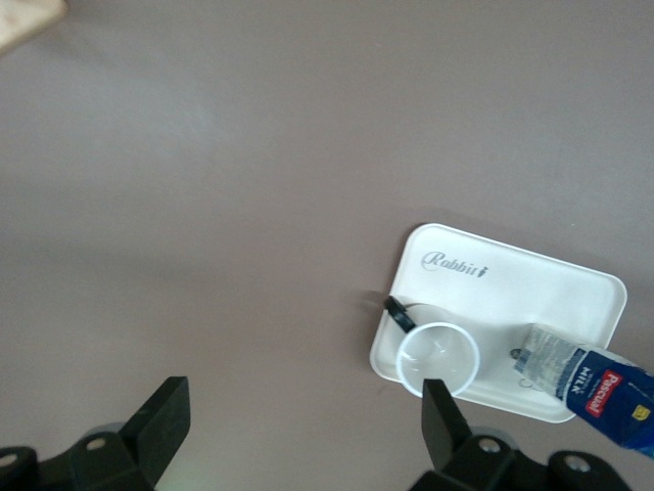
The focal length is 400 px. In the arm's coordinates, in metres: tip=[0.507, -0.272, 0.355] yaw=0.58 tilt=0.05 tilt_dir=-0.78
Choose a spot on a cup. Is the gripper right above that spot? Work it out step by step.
Cup: pixel (438, 356)
Spot straight below the gripper: (320, 260)
Error right in the image ≈ 0.159 m
Error up in the image ≈ -0.138 m
Image right, in the arm's axes = (cos(yaw), sin(yaw)) = (cos(0.58), sin(0.58)) = (0.836, 0.548)
Image up, in the arm's axes = (-sin(yaw), cos(yaw)) = (-0.548, 0.836)
Move = error right · image right + error up · image up = 0.159 · (0.836, 0.548) + (-0.138) · (-0.548, 0.836) = (0.209, -0.028) m
Goal = tip + move = (0.507, -0.272) + (0.209, -0.028) = (0.716, -0.300) m
Distance to move = √(0.209² + (-0.028)²) = 0.211 m
Lined up (within 0.02 m)? 0.211 ≥ 0.02, so no
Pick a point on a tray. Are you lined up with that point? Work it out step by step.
Tray: pixel (511, 292)
Spot straight below the gripper: (320, 260)
Error right in the image ≈ 0.256 m
Error up in the image ≈ -0.049 m
Image right, in the arm's axes = (cos(yaw), sin(yaw)) = (cos(0.58), sin(0.58)) = (0.836, 0.548)
Image up, in the arm's axes = (-sin(yaw), cos(yaw)) = (-0.548, 0.836)
Move = error right · image right + error up · image up = 0.256 · (0.836, 0.548) + (-0.049) · (-0.548, 0.836) = (0.241, 0.099) m
Goal = tip + move = (0.507, -0.272) + (0.241, 0.099) = (0.748, -0.173) m
Distance to move = √(0.241² + 0.099²) = 0.261 m
Lined up (within 0.02 m)? 0.261 ≥ 0.02, so no
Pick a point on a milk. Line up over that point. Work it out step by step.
Milk: pixel (603, 384)
Spot straight below the gripper: (320, 260)
Error right in the image ≈ 0.283 m
Error up in the image ≈ -0.108 m
Image right, in the arm's axes = (cos(yaw), sin(yaw)) = (cos(0.58), sin(0.58)) = (0.836, 0.548)
Image up, in the arm's axes = (-sin(yaw), cos(yaw)) = (-0.548, 0.836)
Move = error right · image right + error up · image up = 0.283 · (0.836, 0.548) + (-0.108) · (-0.548, 0.836) = (0.296, 0.065) m
Goal = tip + move = (0.507, -0.272) + (0.296, 0.065) = (0.803, -0.207) m
Distance to move = √(0.296² + 0.065²) = 0.303 m
Lined up to begin with (within 0.02 m)? 0.303 ≥ 0.02, so no
